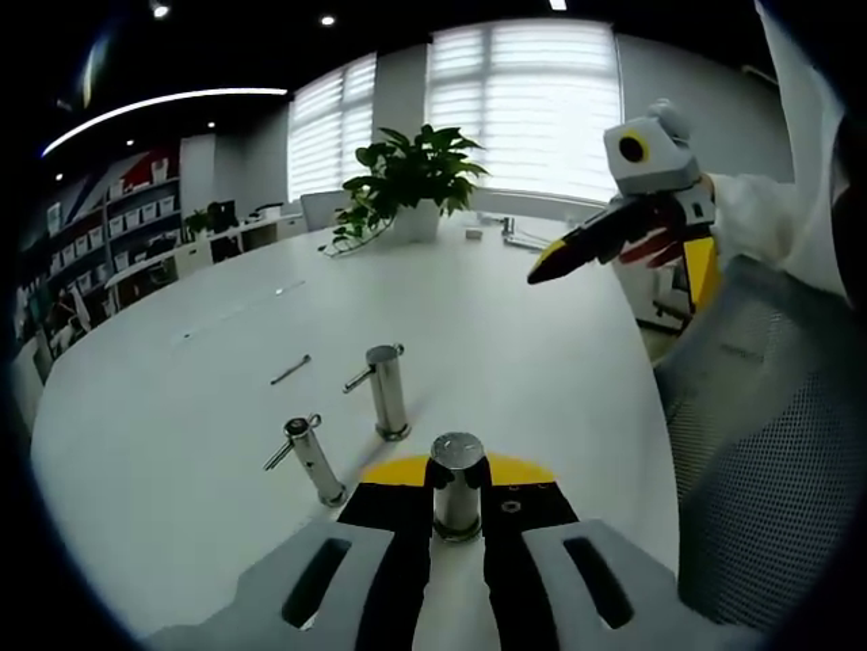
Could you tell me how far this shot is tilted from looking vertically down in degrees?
63°

